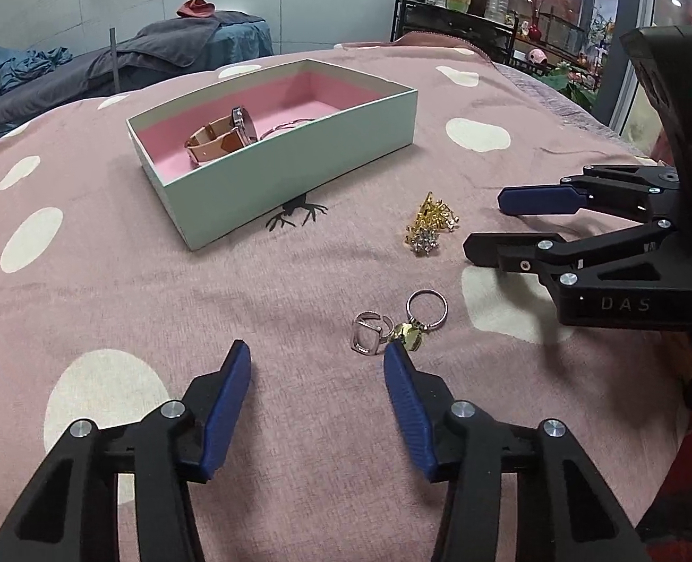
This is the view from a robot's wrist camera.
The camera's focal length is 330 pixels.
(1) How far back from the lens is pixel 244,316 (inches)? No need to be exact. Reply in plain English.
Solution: 6in or so.
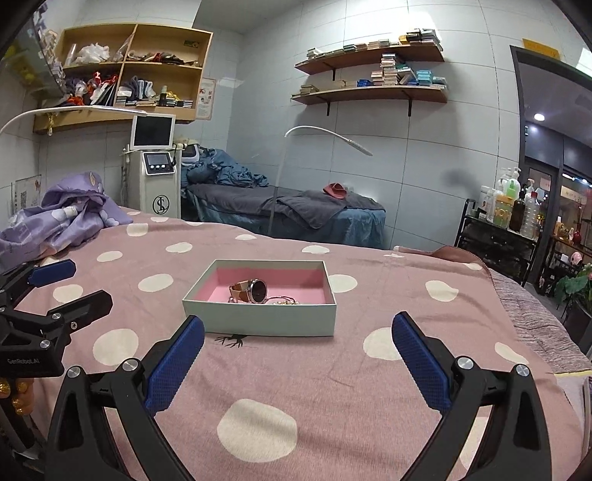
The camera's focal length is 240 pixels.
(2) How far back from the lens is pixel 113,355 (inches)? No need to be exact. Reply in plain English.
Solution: 7in or so.
